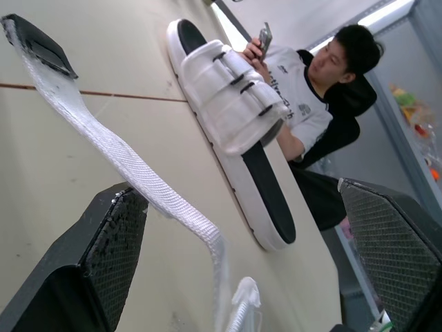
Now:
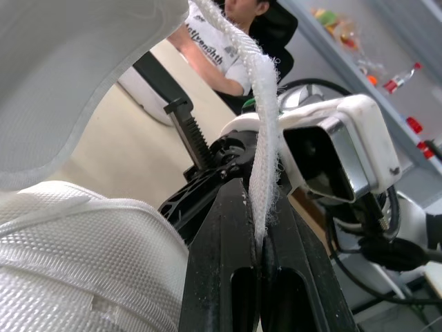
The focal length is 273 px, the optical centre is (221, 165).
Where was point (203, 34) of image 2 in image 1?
[282, 85]
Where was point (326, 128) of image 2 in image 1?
out of view
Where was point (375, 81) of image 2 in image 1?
[436, 176]
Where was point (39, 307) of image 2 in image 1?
out of view
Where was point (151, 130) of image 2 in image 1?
[258, 263]
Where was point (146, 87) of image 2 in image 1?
[263, 212]
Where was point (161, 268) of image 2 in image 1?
out of view
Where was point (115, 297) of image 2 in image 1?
out of view
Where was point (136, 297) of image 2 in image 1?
out of view
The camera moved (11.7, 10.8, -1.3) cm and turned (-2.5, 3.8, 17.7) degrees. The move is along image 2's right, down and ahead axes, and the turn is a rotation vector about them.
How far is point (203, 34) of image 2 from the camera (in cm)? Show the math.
In image 1: (282, 85)
Lens distortion: small
Without the rotation = (282, 85) rotated by (2.5, -3.8, -17.7) degrees = (235, 61)
Disparity in x = 235 − 203 = 32 px
Pixels from centre = 235 − 221 = 14 px
Depth = (focal length × move right − pixels from centre × move ahead) / disparity = (273 × 11.7 − 14 × (-1.3)) / 32 = (3194.1 − (-18.2)) / 32 = 3212.3 / 32 = 100.4 cm
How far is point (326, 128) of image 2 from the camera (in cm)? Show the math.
In image 1: out of view, so can't triangulate
Depth by eye ≈ 11.1 cm
